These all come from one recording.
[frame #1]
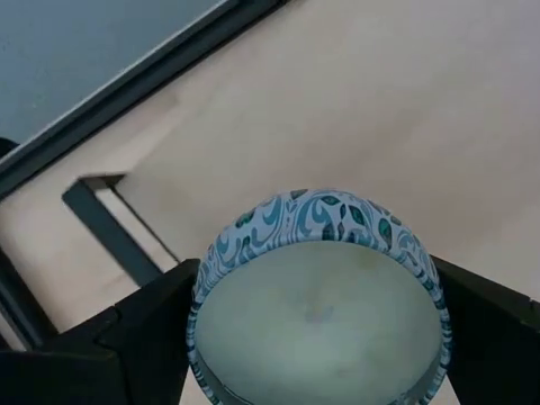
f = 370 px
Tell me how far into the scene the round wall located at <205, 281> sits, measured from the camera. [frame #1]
roughly 8.2 cm
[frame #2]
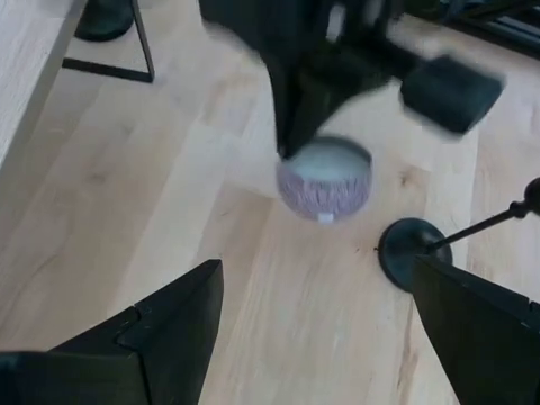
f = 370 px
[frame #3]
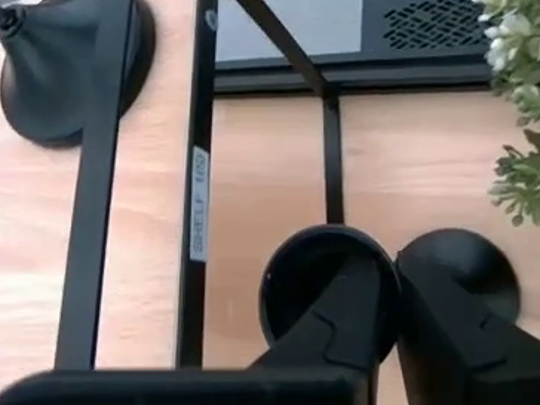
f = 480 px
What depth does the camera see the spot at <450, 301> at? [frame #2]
roughly 8.4 cm
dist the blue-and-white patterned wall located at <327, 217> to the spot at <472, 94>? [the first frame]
roughly 25.3 cm
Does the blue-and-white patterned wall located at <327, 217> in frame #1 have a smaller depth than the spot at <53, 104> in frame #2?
yes
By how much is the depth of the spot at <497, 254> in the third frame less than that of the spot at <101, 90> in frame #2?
12.0 cm
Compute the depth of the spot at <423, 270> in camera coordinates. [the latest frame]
roughly 9.0 cm
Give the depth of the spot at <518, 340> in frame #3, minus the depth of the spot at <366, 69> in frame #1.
-21.2 cm
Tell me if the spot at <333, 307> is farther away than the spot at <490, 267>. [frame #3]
no
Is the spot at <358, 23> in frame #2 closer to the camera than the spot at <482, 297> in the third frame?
yes
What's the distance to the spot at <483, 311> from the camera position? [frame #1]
roughly 7.5 cm
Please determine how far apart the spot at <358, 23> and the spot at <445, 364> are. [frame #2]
roughly 14.8 cm
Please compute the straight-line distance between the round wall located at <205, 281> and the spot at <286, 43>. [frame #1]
roughly 24.2 cm
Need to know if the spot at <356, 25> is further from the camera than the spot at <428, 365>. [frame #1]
yes
